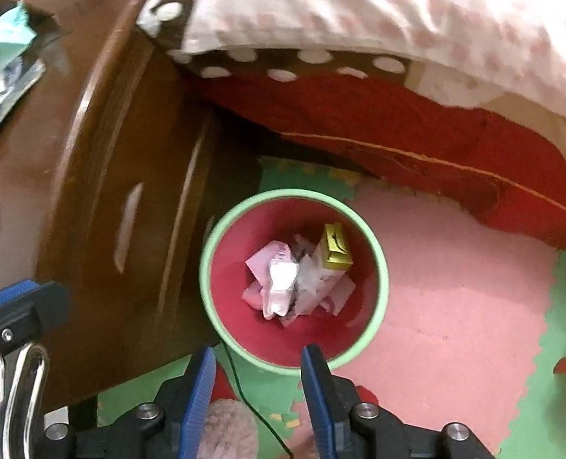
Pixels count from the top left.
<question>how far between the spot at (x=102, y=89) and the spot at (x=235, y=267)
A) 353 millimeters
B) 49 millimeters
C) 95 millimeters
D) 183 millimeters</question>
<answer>A</answer>
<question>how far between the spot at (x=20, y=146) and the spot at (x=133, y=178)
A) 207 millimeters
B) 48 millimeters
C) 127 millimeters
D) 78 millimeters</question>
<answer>C</answer>
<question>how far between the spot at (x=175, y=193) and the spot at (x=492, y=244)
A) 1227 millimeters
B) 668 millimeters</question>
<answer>B</answer>
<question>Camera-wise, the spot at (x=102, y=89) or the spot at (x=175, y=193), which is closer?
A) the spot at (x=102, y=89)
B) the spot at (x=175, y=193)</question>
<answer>A</answer>
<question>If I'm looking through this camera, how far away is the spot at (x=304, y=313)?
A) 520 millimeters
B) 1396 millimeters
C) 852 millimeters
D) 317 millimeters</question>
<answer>A</answer>
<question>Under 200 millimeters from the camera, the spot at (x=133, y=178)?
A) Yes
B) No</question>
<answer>B</answer>
